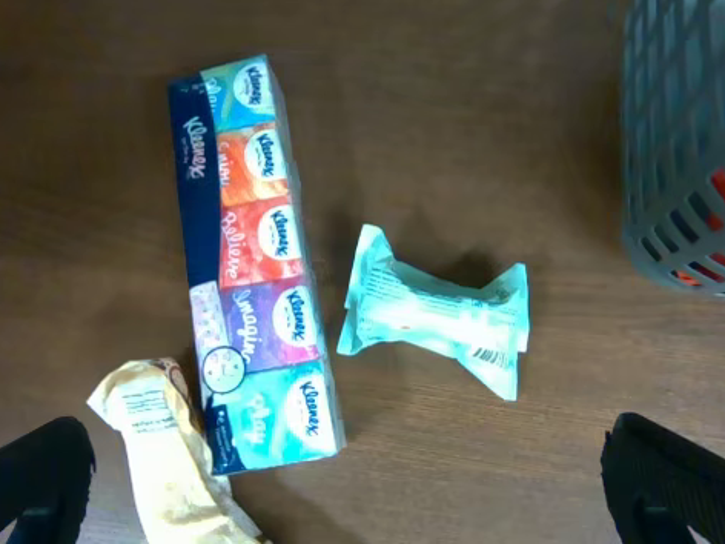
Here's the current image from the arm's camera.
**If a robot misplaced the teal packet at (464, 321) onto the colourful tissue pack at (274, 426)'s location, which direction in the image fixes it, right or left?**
Right

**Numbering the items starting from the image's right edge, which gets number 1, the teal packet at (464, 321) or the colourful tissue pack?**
The teal packet

